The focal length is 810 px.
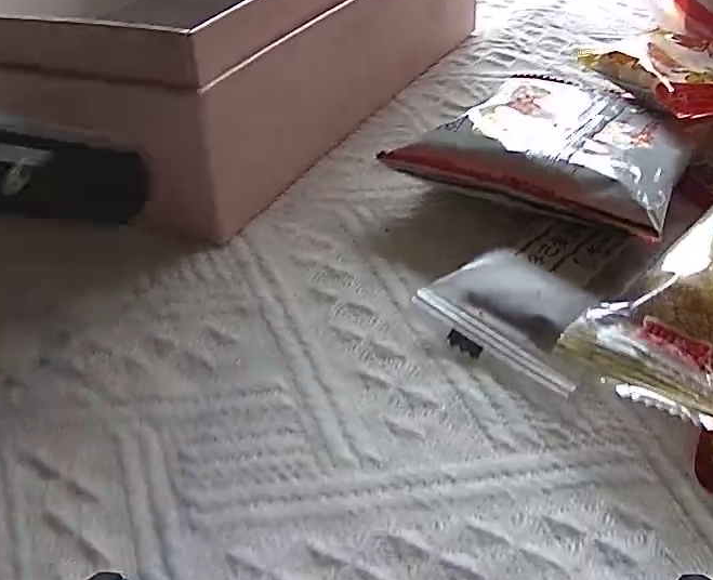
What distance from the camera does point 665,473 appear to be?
0.546ft

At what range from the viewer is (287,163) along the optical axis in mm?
254

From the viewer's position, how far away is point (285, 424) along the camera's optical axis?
183mm

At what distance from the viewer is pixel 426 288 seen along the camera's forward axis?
21.1cm

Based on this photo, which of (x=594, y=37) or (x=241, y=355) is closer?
(x=241, y=355)

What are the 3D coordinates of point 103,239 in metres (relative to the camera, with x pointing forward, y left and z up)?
(0.245, 0.079, 0.017)

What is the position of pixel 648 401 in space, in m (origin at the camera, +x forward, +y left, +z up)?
(0.171, -0.065, -0.024)

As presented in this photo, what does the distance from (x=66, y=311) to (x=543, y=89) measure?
0.17m

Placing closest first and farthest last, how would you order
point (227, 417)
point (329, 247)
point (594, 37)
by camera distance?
point (227, 417)
point (329, 247)
point (594, 37)

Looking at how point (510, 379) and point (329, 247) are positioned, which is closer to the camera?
point (510, 379)

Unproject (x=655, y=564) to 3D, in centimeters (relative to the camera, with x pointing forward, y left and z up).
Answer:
(14.8, -6.0, -5.4)

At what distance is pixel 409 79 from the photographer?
12.65 inches

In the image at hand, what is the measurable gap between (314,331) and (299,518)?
0.192 feet

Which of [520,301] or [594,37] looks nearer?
[520,301]

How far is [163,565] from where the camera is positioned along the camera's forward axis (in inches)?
6.04

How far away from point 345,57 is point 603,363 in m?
0.14

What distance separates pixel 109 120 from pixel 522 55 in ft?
0.64

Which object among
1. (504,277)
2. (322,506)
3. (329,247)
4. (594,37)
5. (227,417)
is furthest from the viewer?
(594,37)

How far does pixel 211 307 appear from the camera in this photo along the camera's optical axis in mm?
217

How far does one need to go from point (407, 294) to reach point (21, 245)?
0.13 meters

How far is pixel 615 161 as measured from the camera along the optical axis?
0.22 m

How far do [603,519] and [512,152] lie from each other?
0.11 meters

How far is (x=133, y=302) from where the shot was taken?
0.22 m
